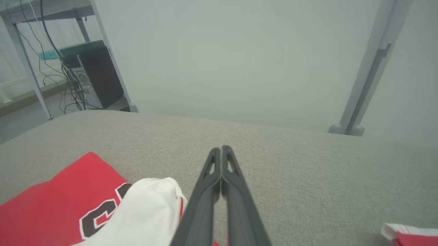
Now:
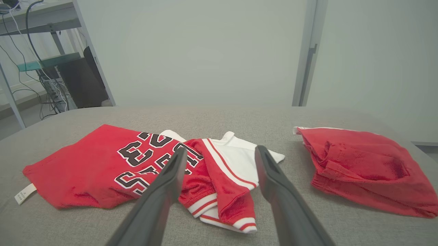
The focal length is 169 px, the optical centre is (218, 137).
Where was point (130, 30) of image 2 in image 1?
[146, 19]
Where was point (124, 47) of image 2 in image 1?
[139, 38]
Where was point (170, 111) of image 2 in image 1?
[179, 133]
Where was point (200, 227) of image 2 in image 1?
out of view
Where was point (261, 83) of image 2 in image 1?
[302, 91]
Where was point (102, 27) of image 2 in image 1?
[116, 15]
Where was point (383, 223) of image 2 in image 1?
out of view
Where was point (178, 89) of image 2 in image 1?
[198, 90]
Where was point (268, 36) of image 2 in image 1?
[320, 30]
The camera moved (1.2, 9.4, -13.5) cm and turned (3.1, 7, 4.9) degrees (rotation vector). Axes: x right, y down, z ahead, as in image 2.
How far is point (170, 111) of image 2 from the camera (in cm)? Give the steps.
In image 1: (179, 133)
Lens distortion: small
With the camera's turn undone = (179, 133) rotated by (-3.1, -7, -4.9) degrees = (157, 147)
Disparity in y = 147 - 111 = 36 px
Pixels from centre = 147 - 137 = 10 px
Depth = (focal length * move down - pixels from centre * move ahead) / disparity = (169 * 9.4 - 10 * (-13.5)) / 36 = (1588.6 - (-135)) / 36 = 1723.6 / 36 = 47.9 cm
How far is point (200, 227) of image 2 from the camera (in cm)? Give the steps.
In image 1: out of view, so can't triangulate
Depth by eye: about 20.4 cm
